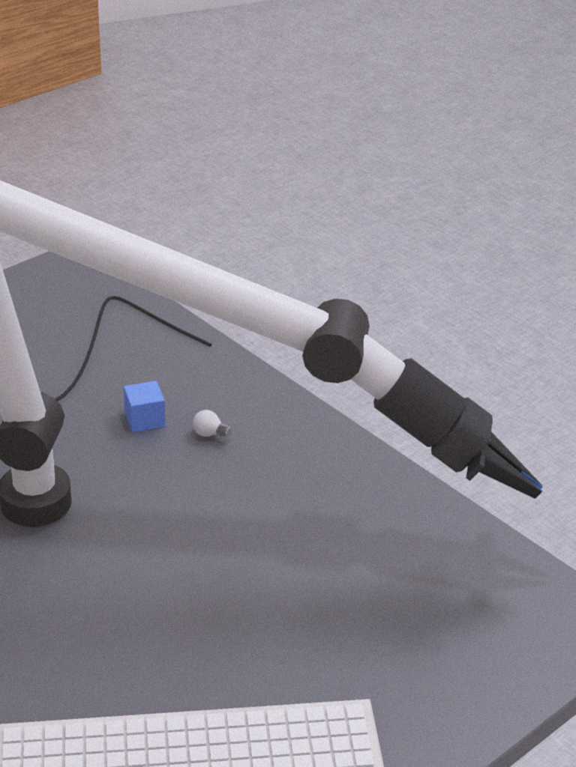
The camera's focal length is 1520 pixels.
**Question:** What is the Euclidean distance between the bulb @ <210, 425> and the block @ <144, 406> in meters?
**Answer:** 0.08 m or so.

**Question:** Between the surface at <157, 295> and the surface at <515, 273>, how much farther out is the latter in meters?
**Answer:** Looks like 1.58 m.

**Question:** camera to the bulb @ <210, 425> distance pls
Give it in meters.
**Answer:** Roughly 1.79 m.

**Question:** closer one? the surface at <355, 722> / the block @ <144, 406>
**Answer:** That's the surface at <355, 722>.

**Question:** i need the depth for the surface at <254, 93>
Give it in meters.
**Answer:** I'd say 4.37 m.

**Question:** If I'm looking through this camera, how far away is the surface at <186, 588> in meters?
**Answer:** The surface at <186, 588> sits about 1.60 m away.

